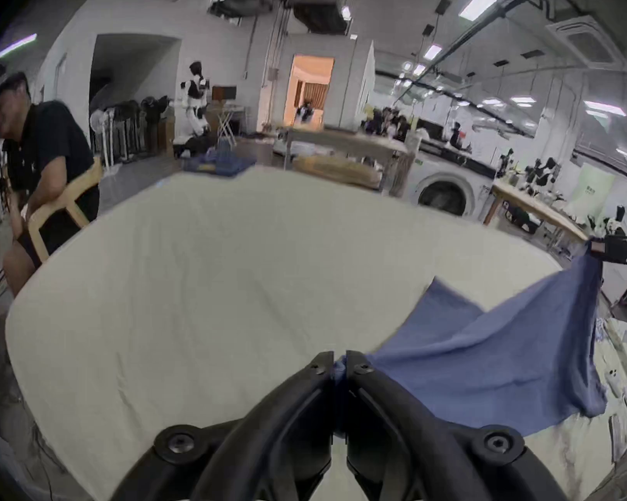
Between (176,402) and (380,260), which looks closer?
(176,402)

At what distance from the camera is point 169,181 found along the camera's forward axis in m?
0.707

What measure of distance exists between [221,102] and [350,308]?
539.1cm

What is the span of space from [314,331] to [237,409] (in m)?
0.161

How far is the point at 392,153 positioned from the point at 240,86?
17.867ft

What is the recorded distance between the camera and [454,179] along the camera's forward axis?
45.81 inches

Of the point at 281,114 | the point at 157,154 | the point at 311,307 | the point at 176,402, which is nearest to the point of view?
the point at 176,402

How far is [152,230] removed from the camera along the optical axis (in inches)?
18.27

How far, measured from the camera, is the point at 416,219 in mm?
759

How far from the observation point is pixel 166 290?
0.336 metres

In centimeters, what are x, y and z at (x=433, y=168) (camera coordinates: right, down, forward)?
(72.9, -51.8, 116.7)

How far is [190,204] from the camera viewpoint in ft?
1.920

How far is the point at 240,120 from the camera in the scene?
15.560ft

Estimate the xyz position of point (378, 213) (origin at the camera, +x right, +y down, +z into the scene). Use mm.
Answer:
(224, -130, 734)

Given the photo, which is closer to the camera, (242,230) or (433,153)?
(242,230)

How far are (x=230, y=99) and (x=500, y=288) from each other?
5820 mm

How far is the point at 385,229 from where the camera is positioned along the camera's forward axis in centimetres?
64.3

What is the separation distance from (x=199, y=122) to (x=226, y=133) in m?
1.103

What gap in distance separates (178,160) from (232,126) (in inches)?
86.00

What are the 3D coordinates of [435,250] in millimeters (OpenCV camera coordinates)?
(364, -2, 591)

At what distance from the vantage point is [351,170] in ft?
5.510

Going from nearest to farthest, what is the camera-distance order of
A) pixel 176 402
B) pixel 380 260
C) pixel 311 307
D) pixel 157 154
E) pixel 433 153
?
1. pixel 176 402
2. pixel 311 307
3. pixel 380 260
4. pixel 433 153
5. pixel 157 154

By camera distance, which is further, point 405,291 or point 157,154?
point 157,154
